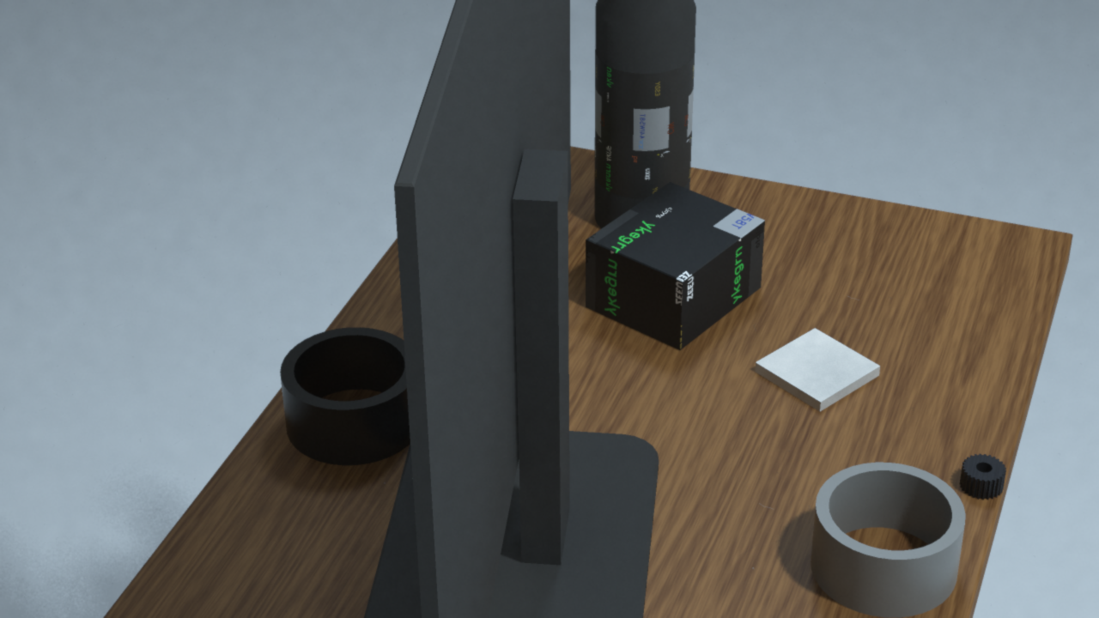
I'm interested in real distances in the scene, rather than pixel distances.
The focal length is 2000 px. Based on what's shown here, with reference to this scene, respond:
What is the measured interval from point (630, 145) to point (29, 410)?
1579 mm

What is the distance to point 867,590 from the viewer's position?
1223 millimetres

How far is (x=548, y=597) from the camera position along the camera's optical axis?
4.052 ft

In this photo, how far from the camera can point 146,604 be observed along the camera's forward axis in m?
1.248

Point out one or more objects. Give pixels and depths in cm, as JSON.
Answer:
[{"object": "box", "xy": [674, 264], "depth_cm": 144.2}]

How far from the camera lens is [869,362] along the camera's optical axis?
1433 mm

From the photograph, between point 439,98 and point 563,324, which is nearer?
point 439,98

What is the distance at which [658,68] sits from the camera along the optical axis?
149.3 centimetres

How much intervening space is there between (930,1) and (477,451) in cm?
305.2

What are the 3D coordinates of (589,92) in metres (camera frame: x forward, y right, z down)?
(3.615, 0.072, -0.392)

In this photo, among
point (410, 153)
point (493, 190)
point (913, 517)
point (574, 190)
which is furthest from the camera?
point (574, 190)

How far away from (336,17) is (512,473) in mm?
2783

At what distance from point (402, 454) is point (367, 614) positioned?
0.167 metres

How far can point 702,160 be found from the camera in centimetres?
341.5

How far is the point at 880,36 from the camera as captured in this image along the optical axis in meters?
3.781

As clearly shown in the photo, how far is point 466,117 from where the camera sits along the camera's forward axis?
921 mm

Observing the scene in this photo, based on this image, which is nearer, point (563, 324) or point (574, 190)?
point (563, 324)

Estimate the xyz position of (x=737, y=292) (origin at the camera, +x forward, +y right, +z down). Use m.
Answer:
(1.498, 0.141, -0.013)
